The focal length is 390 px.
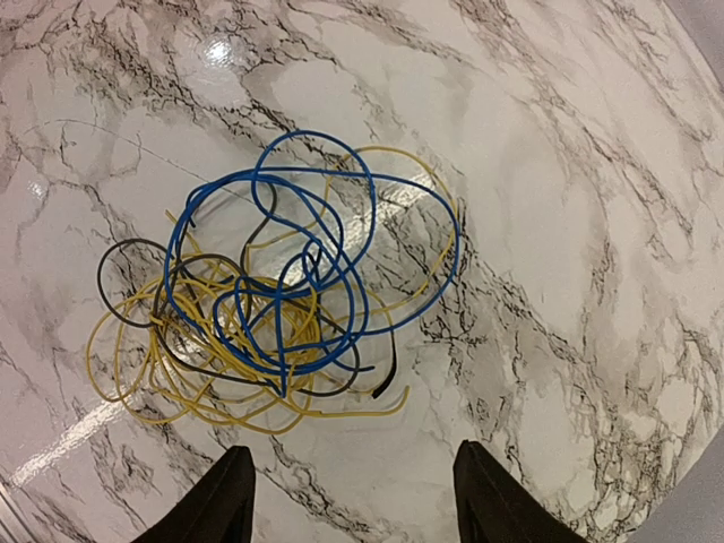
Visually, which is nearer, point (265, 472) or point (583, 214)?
point (265, 472)

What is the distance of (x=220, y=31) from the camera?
0.649ft

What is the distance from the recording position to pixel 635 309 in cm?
21.0

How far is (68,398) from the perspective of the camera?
0.18 m

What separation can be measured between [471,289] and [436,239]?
1.28 inches

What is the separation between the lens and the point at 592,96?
215 millimetres

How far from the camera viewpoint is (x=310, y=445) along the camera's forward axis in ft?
0.63

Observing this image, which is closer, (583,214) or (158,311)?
(158,311)

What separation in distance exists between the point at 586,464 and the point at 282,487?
7.61 inches

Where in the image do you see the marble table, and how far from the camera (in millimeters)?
(566,170), 210 millimeters

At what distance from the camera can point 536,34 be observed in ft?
0.70

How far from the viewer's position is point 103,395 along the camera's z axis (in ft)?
0.60

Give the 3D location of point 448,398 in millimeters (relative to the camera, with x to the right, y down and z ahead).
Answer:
(52, 70, 198)

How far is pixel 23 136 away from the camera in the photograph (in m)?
0.18

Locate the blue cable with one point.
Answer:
(328, 226)

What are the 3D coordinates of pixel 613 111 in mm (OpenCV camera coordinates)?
(183, -110, 216)

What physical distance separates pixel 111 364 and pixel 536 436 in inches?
9.80

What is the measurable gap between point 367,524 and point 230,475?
6.13 inches
